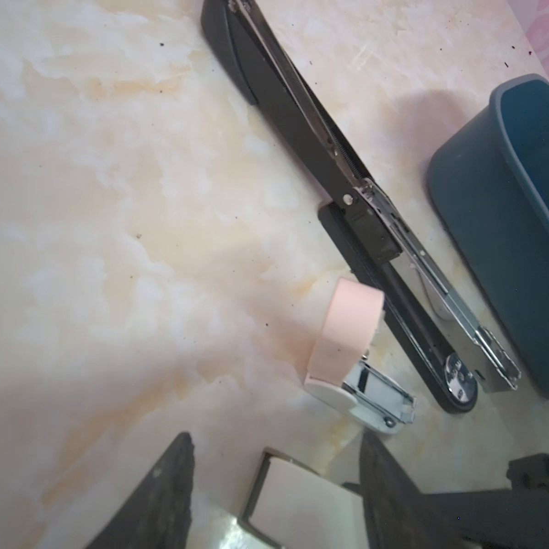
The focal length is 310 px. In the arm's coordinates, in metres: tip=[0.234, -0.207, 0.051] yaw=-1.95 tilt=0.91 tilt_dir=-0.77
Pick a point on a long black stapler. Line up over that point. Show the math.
Long black stapler: at (321, 142)
Where the gripper would land: (223, 435)
Gap right in the picture ≈ 0.040 m
Gap up in the picture ≈ 0.142 m
Picture right, in the arm's axes = (cos(yaw), sin(yaw)) = (cos(-1.95), sin(-1.95)) = (-0.370, -0.929)
Picture up, in the arm's axes = (-sin(yaw), cos(yaw)) = (0.929, -0.370)
Move = gap right * picture right + gap up * picture up = 0.040 * (-0.370, -0.929) + 0.142 * (0.929, -0.370) = (0.117, -0.090) m
Goal = tip + move = (0.234, -0.207) + (0.117, -0.090) = (0.351, -0.297) m
Length of the move = sqrt(0.117^2 + (-0.090)^2) = 0.148 m
Lined up already (within 0.02 m)? 0.148 >= 0.02, so no
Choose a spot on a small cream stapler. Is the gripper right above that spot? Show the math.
Small cream stapler: at (298, 498)
Where the gripper would land: (223, 435)
Gap right in the picture ≈ 0.020 m
Gap up in the picture ≈ -0.018 m
Picture right, in the arm's axes = (cos(yaw), sin(yaw)) = (cos(-1.95), sin(-1.95)) = (-0.370, -0.929)
Picture up, in the arm's axes = (-sin(yaw), cos(yaw)) = (0.929, -0.370)
Move = gap right * picture right + gap up * picture up = 0.020 * (-0.370, -0.929) + (-0.018) * (0.929, -0.370) = (-0.024, -0.012) m
Goal = tip + move = (0.234, -0.207) + (-0.024, -0.012) = (0.210, -0.219) m
Length of the move = sqrt((-0.024)^2 + (-0.012)^2) = 0.027 m
Lined up (within 0.02 m)? 0.027 >= 0.02, so no
